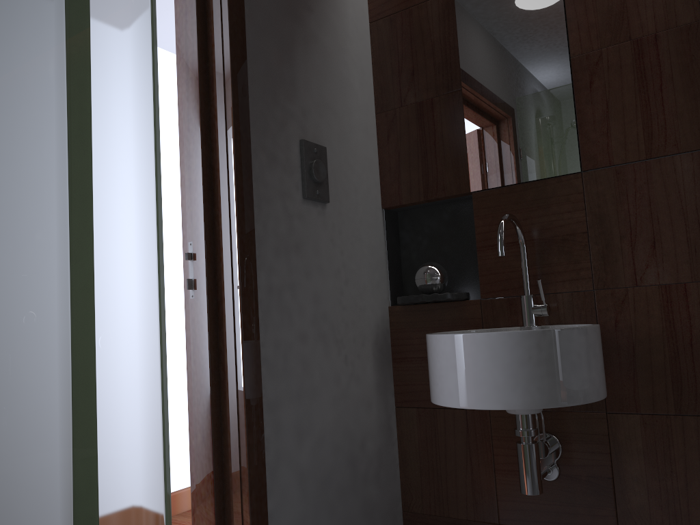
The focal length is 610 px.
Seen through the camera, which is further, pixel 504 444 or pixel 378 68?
pixel 378 68

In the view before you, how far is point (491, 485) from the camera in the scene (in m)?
1.72

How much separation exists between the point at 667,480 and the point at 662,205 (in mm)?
674

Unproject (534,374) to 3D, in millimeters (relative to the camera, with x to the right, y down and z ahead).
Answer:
(393, 239, 1288)

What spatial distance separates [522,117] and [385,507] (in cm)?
121

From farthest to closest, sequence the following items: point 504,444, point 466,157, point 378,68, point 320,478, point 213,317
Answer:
1. point 378,68
2. point 466,157
3. point 504,444
4. point 320,478
5. point 213,317

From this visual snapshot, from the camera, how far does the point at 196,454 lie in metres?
1.41

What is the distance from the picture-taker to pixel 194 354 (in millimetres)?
1430

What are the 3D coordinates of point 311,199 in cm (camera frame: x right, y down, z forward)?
(-11, -17, 165)

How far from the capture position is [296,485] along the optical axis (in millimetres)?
1488

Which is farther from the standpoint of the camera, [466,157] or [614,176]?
[466,157]

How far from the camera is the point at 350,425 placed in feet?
5.59

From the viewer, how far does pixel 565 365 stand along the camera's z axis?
130 cm

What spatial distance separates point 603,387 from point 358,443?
0.69 m

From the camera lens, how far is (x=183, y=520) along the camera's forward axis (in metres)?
2.95

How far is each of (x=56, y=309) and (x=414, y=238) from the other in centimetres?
181

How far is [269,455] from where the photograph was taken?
56.0 inches

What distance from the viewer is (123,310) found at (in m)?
0.28

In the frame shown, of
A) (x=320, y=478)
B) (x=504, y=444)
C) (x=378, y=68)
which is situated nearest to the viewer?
(x=320, y=478)

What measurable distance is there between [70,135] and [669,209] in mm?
1537

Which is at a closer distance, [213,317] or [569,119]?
[213,317]

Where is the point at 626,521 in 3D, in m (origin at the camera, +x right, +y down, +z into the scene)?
(0.69, 0.65, 1.52)

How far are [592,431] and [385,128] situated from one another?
1094mm
